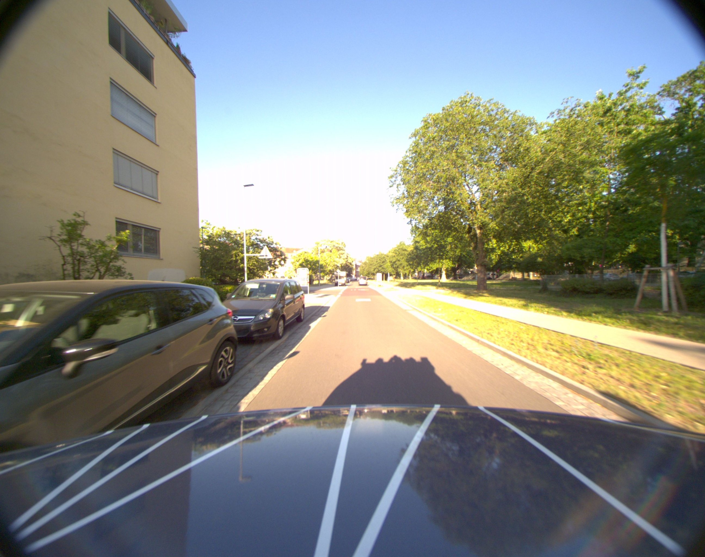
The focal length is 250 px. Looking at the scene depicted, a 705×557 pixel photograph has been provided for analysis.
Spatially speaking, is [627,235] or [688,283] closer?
[688,283]

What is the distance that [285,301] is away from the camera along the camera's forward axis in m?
7.13

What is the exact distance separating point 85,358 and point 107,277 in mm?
7709

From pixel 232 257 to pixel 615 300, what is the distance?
18381 mm

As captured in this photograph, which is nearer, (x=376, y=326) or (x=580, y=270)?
(x=376, y=326)

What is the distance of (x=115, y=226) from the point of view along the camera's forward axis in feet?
32.8

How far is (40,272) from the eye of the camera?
7585 mm

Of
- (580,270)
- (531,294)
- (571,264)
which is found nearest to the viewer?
(531,294)

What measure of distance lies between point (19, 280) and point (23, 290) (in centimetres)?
30

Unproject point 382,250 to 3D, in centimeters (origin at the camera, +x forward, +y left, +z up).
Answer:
(7714, -876, 951)

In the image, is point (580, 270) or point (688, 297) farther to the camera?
point (580, 270)

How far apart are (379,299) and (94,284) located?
15.2 metres

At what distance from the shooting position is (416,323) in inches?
363

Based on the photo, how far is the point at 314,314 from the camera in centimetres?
1192

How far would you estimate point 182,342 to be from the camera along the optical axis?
2890 mm

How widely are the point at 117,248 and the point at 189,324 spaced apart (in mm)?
7634

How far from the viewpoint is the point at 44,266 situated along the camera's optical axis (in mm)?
7689

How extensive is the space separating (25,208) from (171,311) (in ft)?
29.3

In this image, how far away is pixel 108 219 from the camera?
961cm

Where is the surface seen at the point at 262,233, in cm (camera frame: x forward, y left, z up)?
(3984, 1472, 767)

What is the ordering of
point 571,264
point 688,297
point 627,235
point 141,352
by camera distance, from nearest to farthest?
point 141,352 → point 688,297 → point 627,235 → point 571,264

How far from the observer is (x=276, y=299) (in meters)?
7.97

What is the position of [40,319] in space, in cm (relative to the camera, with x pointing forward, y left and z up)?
(195, 246, -30)
